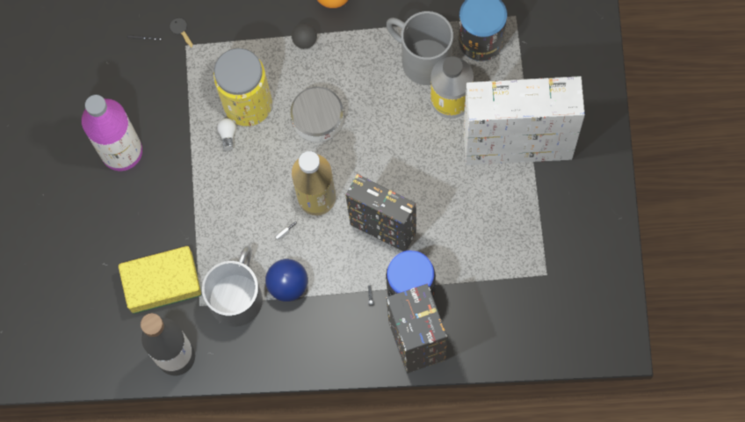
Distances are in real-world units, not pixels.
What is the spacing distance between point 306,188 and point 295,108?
0.631 feet

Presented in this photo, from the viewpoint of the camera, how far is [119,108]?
2389 millimetres

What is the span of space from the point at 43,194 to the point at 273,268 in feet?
1.34

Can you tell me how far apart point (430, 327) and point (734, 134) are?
1.13 meters

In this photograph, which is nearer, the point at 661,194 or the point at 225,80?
the point at 225,80

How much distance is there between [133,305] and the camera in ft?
7.94

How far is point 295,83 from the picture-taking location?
2.56m

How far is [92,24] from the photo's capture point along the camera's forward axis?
8.544ft

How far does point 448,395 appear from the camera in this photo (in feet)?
9.88

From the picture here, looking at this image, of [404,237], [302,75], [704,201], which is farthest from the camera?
[704,201]

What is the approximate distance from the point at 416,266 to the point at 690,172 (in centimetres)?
96.5

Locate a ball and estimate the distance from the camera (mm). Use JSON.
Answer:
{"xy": [304, 35], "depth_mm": 2541}

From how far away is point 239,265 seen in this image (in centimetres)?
239.8

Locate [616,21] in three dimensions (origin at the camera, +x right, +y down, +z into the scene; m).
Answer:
(0.399, -0.310, 2.577)

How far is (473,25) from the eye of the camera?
2463 millimetres

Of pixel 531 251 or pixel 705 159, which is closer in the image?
pixel 531 251

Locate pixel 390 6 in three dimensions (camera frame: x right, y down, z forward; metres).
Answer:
(0.030, -0.337, 2.597)

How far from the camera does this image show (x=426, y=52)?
2.57 meters
